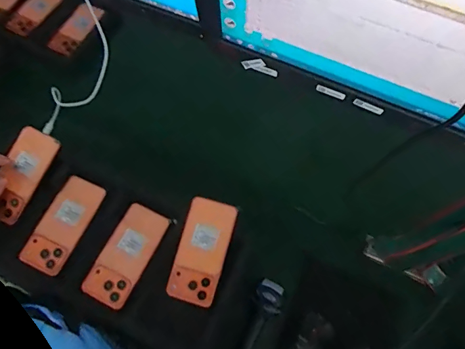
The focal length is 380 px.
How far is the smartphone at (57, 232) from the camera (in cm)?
64.0
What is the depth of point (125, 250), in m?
0.619
